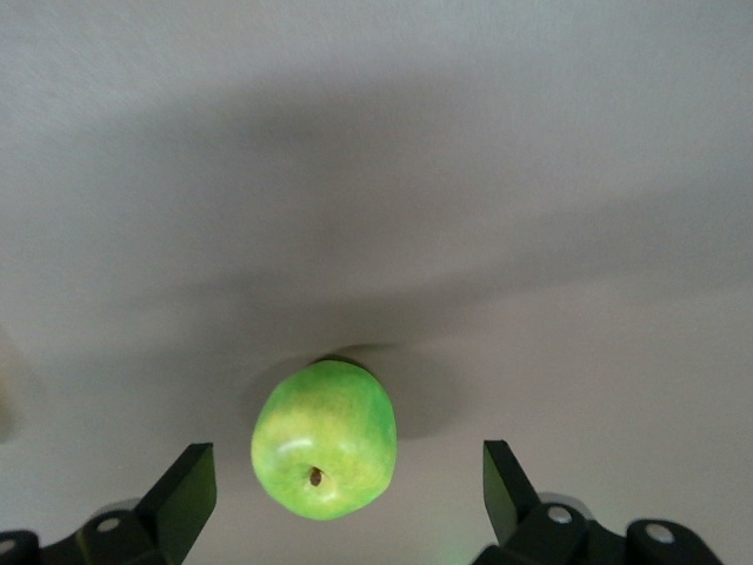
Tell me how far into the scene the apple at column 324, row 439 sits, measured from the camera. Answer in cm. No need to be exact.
23
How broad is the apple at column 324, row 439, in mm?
82
